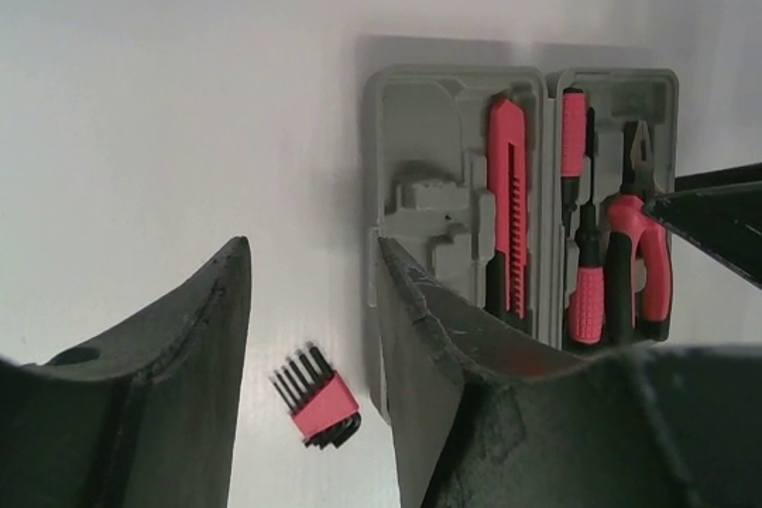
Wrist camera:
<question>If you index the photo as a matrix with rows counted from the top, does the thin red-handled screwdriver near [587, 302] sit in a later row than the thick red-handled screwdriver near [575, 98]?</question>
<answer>Yes</answer>
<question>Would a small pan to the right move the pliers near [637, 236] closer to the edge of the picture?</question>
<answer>No</answer>
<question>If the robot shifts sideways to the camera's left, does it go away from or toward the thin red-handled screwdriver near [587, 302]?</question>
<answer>Away from</answer>
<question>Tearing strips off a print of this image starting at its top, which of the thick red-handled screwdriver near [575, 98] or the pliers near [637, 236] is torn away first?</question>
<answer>The thick red-handled screwdriver</answer>
